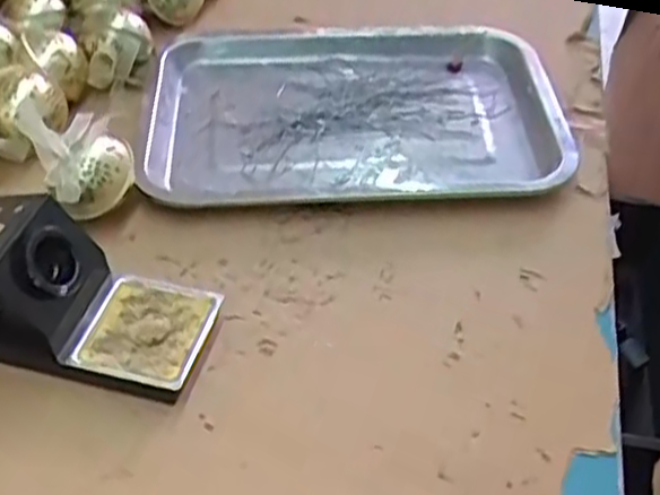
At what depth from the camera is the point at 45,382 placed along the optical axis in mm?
451

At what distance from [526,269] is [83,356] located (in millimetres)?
269

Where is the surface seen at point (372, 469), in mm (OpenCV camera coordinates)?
(22, 114, 419)

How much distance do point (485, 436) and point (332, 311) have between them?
118 millimetres

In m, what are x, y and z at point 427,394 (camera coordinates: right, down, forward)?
(0.054, 0.082, 0.454)

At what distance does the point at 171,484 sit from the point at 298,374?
0.090 metres

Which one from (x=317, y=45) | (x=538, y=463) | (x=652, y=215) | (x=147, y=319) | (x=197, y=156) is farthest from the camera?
(x=652, y=215)

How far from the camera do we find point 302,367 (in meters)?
0.461

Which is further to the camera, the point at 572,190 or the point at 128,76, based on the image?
the point at 128,76

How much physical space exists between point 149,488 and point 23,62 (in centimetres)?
34.5

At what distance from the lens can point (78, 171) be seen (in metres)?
0.515

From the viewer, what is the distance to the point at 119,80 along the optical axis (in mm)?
635

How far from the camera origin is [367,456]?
424 mm

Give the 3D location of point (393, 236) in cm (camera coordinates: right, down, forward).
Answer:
(4.0, -0.7, 51.8)

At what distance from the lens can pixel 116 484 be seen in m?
0.414

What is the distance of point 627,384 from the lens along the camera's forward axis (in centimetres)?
130.2

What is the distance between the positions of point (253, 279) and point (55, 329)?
0.412 ft

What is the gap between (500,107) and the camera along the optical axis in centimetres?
63.3

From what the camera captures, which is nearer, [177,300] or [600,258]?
[177,300]

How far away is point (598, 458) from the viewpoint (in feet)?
1.403

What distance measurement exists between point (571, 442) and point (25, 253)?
304 mm

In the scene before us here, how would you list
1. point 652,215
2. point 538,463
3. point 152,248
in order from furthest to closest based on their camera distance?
point 652,215, point 152,248, point 538,463

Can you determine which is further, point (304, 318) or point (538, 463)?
point (304, 318)
